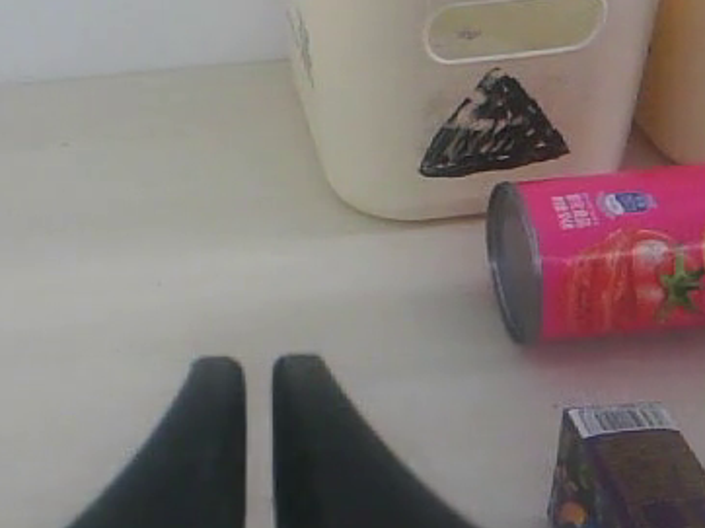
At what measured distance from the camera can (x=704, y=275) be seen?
1.263ft

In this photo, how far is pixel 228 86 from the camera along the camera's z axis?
2.141 ft

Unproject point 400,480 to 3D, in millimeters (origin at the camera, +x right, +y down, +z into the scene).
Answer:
(4, 19, 87)

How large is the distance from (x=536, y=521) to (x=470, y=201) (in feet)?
0.622

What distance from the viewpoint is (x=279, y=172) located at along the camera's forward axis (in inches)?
21.70

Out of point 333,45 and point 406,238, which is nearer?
point 333,45

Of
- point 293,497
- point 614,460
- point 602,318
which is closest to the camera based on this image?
point 293,497

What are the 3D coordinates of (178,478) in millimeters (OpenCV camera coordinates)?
(-15, 19, 85)

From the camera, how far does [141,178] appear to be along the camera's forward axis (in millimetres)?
548

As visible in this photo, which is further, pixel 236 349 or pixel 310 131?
pixel 310 131

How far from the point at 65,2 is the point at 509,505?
0.464m

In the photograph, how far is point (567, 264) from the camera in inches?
14.83

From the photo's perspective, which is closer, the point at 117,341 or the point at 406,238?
the point at 117,341

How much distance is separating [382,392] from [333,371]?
23mm

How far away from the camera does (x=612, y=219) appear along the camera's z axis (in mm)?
384

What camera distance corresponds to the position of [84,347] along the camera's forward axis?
42.4 cm

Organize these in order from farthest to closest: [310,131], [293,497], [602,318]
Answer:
[310,131] → [602,318] → [293,497]

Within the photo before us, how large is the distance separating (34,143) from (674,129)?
1.237 ft

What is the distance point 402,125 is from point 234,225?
10.8cm

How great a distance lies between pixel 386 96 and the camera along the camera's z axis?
1.477 feet

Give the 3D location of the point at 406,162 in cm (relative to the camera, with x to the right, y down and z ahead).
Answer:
(2.6, -5.0, 47.4)

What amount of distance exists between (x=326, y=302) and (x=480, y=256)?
0.272ft

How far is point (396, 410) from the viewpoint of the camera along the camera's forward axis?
1.287ft
